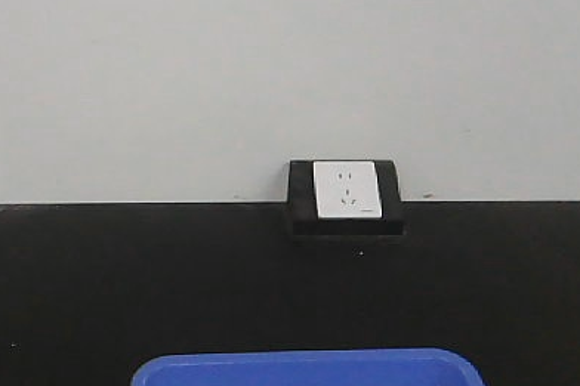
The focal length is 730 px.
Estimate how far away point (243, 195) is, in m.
1.050
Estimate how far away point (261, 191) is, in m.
1.047
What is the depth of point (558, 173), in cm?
104.6
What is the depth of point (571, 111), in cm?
100.6
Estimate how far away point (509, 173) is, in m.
1.053
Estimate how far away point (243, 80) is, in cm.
97.6
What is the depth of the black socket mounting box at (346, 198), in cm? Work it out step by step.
Edges: (346, 160), (346, 237)
Actual size ≈ 11.0 cm
Size in the image = 237 - 160 = 77 px
Depth = focal length · actual size / size in the image = 730 · 11.0 / 77 = 104.3 cm
